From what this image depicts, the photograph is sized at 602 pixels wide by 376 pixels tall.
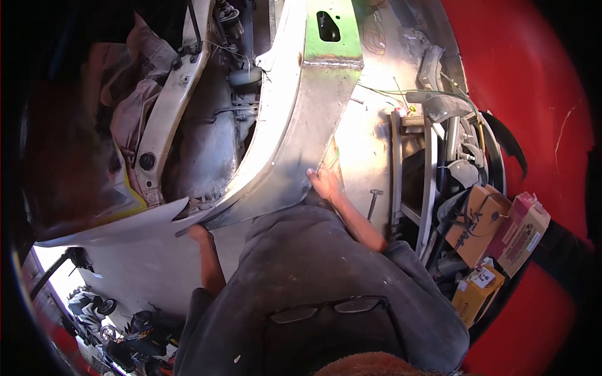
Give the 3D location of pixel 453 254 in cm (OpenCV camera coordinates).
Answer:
(91.6, 36.3, 89.7)

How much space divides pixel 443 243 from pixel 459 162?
1.835 feet

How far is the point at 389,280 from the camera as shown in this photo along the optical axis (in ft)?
0.867

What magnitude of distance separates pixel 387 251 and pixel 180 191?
573 mm

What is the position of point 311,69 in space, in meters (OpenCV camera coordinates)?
(0.018, -0.380, 0.495)

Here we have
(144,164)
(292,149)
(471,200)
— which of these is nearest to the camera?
(144,164)

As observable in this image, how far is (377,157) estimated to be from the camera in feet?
4.938

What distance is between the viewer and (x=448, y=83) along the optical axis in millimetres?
1237

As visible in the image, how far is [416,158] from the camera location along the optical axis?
159.0 cm

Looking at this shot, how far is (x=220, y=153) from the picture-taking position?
20.79 inches

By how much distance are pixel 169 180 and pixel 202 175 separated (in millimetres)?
107

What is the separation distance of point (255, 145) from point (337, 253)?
35.8cm

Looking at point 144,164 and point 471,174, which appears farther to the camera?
point 471,174

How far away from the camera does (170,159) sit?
17.62 inches

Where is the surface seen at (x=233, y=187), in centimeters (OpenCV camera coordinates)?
(-20.0, -2.2, 50.7)

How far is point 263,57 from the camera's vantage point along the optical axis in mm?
393

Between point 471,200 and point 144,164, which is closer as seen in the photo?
point 144,164

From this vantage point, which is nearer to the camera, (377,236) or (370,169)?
(377,236)

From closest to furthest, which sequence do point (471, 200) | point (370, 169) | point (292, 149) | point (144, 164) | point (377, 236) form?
point (144, 164), point (377, 236), point (292, 149), point (471, 200), point (370, 169)

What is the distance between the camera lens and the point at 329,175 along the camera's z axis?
0.621 meters

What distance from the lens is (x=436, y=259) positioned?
3.576ft

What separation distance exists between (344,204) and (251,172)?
0.287 m

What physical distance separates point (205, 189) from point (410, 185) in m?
1.612
